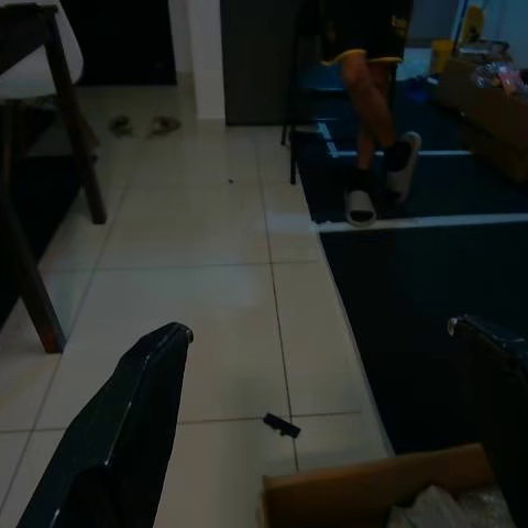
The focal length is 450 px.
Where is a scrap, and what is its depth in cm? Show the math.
Pixel: (281, 425)
Endpoints: (263, 417), (298, 435)
Size in pixels = √((298 − 263)² + (435 − 417)²) = 39 px
True size ≈ 7.9 cm
Distance from the camera = focal length × true size / size in pixels = 450 × 7.9 / 39 = 91.2 cm
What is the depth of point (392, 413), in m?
0.93
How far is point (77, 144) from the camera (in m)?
1.29
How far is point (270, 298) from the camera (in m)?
1.19
